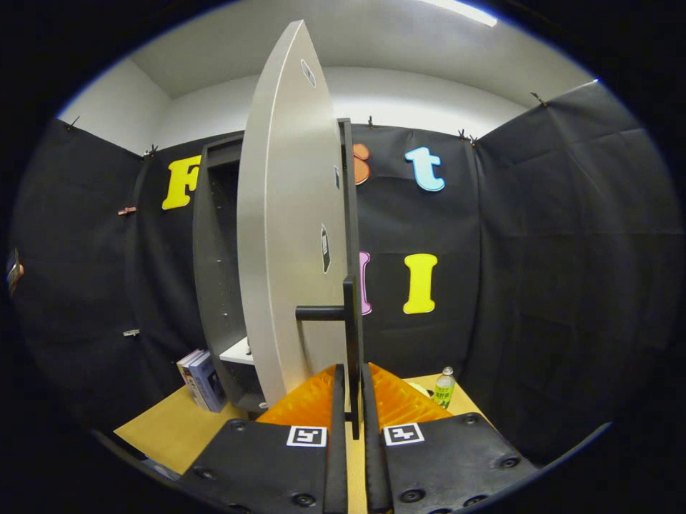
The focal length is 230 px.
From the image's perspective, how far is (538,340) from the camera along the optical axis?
617 millimetres

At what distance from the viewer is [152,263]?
2.678 feet

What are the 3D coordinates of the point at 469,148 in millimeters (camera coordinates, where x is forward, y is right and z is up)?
(968, 650, 657)

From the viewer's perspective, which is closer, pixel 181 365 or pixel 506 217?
pixel 181 365

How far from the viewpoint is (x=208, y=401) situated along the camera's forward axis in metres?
0.50

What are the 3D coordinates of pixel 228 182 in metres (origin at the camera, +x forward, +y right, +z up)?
(0.577, -0.324, 0.244)

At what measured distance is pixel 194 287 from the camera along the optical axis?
0.84m

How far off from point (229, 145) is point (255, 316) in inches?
22.62

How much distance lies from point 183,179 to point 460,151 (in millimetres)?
1330

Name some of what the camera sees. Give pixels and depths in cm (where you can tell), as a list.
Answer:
- green-labelled bottle (444, 387): 51.4 cm
- wooden table (173, 428)
- white shelf (239, 352): 49.8 cm
- cabinet door (288, 236)
- dark shoe cabinet (218, 285): 52.3 cm

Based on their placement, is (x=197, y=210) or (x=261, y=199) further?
(x=197, y=210)

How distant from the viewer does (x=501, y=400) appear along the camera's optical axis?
0.69 meters

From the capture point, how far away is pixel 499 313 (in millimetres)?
848

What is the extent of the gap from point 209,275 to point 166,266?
57.8 centimetres

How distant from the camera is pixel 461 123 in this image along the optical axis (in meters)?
1.00

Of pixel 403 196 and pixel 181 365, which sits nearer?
pixel 181 365

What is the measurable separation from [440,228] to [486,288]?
0.38 m

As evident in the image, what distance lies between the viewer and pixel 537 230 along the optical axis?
67.4cm
